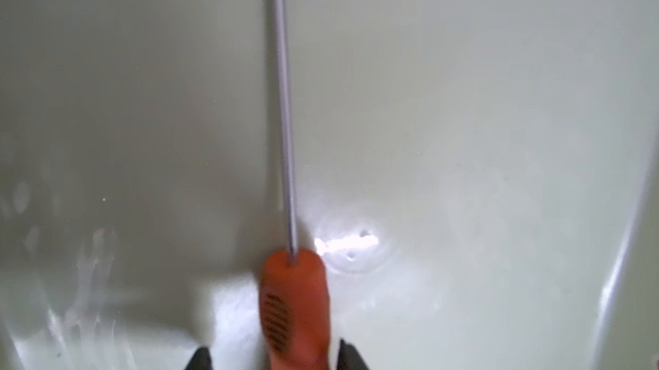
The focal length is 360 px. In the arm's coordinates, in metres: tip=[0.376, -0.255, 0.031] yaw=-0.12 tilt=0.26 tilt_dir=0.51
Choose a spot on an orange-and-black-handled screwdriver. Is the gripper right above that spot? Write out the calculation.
Orange-and-black-handled screwdriver: at (292, 323)
Going straight down, the gripper lands at: (281, 351)
Error right in the picture: about 0.001 m
Error up in the picture: about 0.014 m
Picture right, in the arm's axes = (cos(yaw), sin(yaw)) = (cos(-0.12), sin(-0.12)) = (0.993, -0.120)
Picture up, in the arm's axes = (-sin(yaw), cos(yaw)) = (0.120, 0.993)
Move = error right * picture right + error up * picture up = 0.001 * (0.993, -0.120) + 0.014 * (0.120, 0.993) = (0.003, 0.014) m
New position = tip + move = (0.376, -0.255) + (0.003, 0.014) = (0.379, -0.241) m
Length of the move = sqrt(0.003^2 + 0.014^2) = 0.014 m
Lined up (within 0.02 m)? 0.014 < 0.02, so yes
